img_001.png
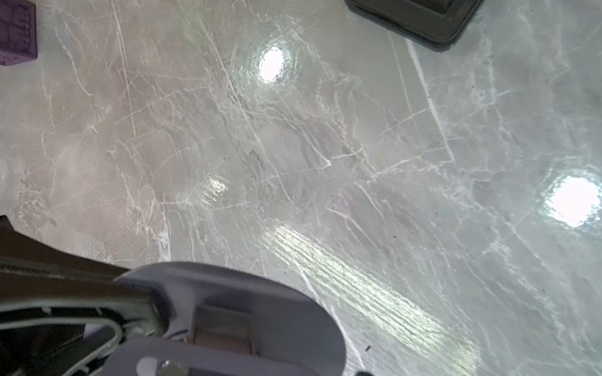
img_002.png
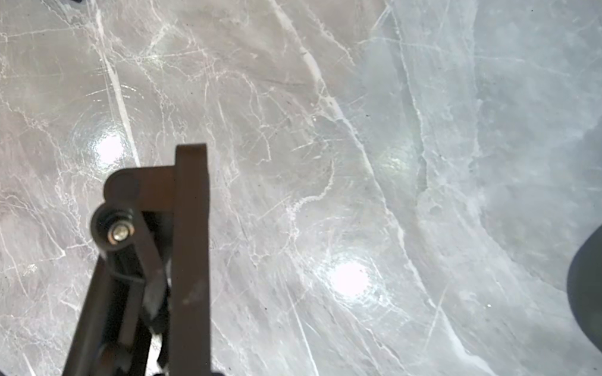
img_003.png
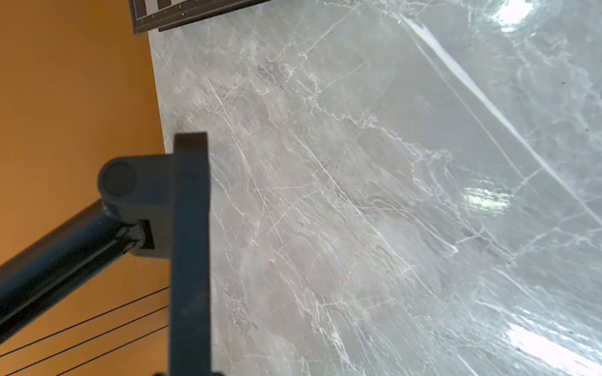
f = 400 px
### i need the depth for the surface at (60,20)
50.2 cm.

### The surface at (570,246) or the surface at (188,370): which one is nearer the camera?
The surface at (188,370).

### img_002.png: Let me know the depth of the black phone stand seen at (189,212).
8.6 cm.

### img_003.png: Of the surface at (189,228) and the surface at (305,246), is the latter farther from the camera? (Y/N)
Y.

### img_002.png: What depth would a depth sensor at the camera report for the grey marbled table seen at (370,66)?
26.9 cm.

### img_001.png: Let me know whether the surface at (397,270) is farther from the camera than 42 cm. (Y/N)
N.

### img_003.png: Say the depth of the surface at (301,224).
37.3 cm.

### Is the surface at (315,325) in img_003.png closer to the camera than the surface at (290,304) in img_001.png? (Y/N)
N.

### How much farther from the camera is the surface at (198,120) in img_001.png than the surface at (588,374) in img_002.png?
5.0 cm.

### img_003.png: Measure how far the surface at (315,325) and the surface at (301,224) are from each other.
9.3 cm.

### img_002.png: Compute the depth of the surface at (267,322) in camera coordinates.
24.7 cm.

